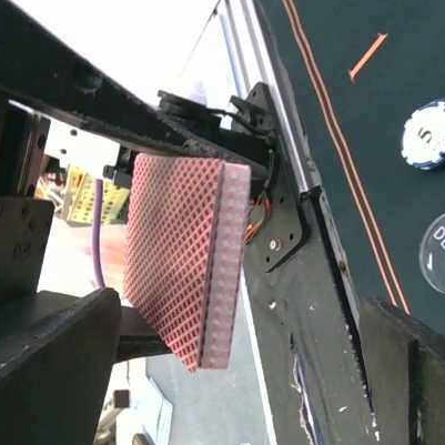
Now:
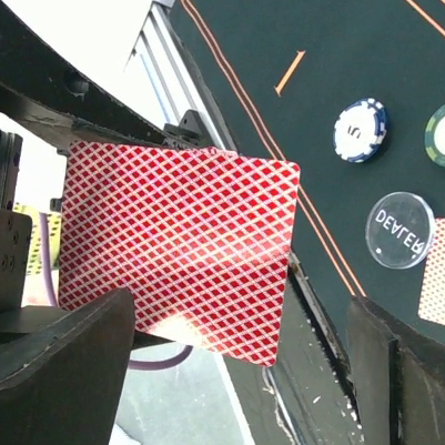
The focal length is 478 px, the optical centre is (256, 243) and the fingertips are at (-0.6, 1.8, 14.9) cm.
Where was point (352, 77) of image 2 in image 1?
[434, 71]
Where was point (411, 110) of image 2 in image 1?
out of view
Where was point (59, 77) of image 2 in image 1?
[67, 72]
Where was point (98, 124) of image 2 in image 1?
[109, 123]
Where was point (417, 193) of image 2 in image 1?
out of view
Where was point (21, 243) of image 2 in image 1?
[39, 229]
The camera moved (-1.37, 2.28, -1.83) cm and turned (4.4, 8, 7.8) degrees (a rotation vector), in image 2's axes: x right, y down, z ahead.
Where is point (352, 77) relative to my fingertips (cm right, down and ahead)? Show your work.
Same point in image 1: (434, 71)
Lens distortion: small
With the camera's turn undone = (434, 71) rotated by (-4.4, -8, -7.8) degrees = (337, 100)
Disparity in y = 100 - 77 = 23 px
Pixels from centre = 100 - 243 = -143 px
Depth = (focal length · move down - pixels from centre · move ahead) / disparity = (478 · 2.28 - (-143) · (-1.83)) / 23 = (1089.84 - 261.69) / 23 = 828.15 / 23 = 36.0 cm
Right of the camera = (x - centre x) · depth / focal length = (352 - 256) · 36.0 / 478 = 7.2 cm
Down from the camera = (y - centre y) · depth / focal length = (77 - 243) · 36.0 / 478 = -12.5 cm
From the fingertips = (right, down, depth) - fingertips = (7.2, -12.5, 36.0) - (-0.6, 1.8, 14.9) = (7.8, -14.3, 21.1) cm
Is that point where the fingertips would close? no
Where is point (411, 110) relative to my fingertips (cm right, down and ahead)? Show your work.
Same point in image 1: out of view, so can't triangulate
Depth ≈ 31.2 cm
Right of the camera = (x - centre x) · depth / focal length = (411 - 256) · 31.2 / 478 = 10.1 cm
Down from the camera = (y - centre y) · depth / focal length = (110 - 243) · 31.2 / 478 = -8.7 cm
From the fingertips = (right, down, depth) - fingertips = (10.1, -8.7, 31.2) - (-0.6, 1.8, 14.9) = (10.7, -10.5, 16.3) cm
Is that point where the fingertips would close? no
